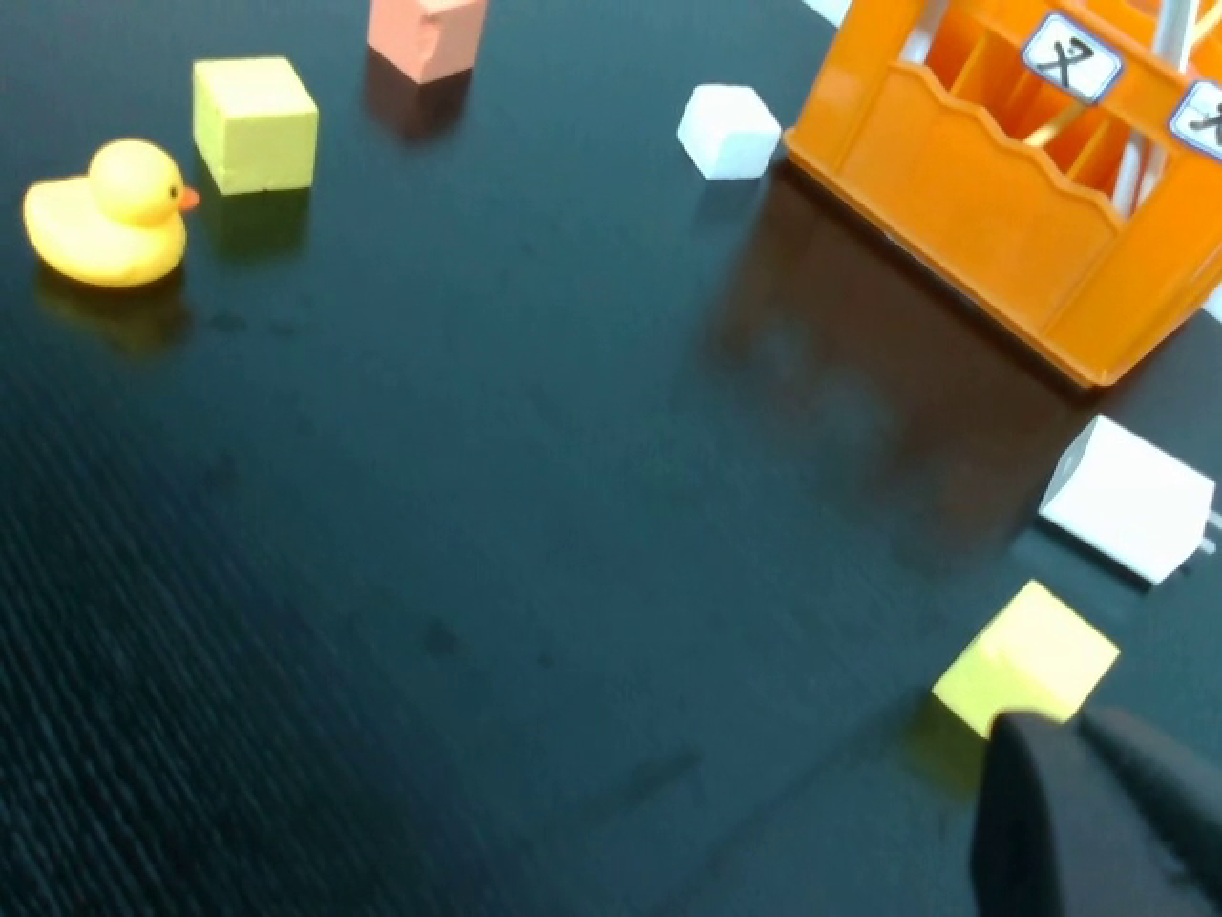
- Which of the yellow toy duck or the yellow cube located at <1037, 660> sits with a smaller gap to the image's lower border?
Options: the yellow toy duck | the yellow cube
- the yellow cube
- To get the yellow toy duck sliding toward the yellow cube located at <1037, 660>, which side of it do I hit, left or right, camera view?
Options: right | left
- left
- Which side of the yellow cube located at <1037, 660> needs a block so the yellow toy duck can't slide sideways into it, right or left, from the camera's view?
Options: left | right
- left
